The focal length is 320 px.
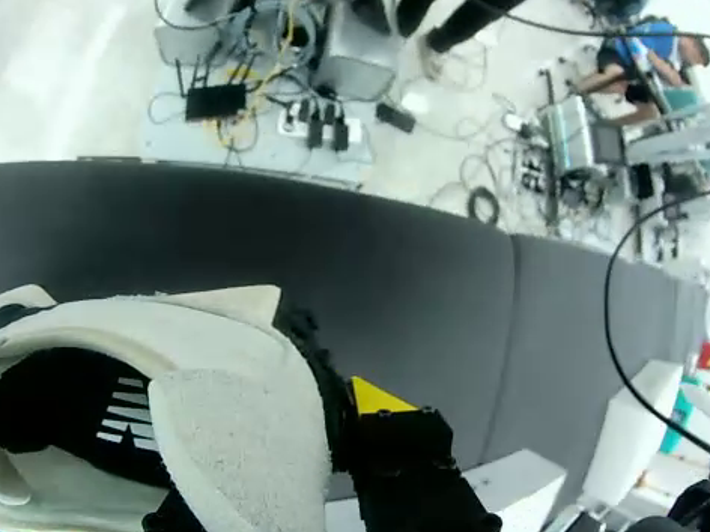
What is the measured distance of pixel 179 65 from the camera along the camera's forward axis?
28.50 inches

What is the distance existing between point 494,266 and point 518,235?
7.1cm

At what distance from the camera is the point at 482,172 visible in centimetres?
134.0

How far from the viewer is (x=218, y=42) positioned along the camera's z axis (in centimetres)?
72.1

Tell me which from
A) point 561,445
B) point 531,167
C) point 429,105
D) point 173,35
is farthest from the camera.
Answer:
point 531,167

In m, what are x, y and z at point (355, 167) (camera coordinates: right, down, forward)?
(0.006, -0.326, 1.020)

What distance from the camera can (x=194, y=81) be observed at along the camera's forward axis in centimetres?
81.4

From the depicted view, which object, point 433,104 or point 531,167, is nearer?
point 433,104

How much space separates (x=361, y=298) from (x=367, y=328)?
0.108 ft

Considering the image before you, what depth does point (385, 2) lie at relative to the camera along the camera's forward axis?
68.4cm

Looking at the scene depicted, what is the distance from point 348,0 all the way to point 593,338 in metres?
1.170

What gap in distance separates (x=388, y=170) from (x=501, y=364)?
0.930 metres

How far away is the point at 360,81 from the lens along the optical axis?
35.76 inches

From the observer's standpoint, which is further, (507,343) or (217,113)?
(217,113)

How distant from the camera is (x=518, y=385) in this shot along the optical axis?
0.412 m

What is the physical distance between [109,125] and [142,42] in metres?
0.402

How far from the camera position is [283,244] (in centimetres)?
30.1

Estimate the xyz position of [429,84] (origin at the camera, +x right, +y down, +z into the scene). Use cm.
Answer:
(35.5, -81.8, 125.1)

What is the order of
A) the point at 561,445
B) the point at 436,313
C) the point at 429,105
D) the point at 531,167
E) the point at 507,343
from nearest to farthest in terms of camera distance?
the point at 436,313, the point at 507,343, the point at 561,445, the point at 429,105, the point at 531,167

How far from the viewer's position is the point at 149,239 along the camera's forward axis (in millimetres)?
256

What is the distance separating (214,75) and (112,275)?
0.899 metres

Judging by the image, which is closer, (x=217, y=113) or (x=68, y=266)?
(x=68, y=266)

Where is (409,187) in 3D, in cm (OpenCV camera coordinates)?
(21.8, -30.8, 120.8)
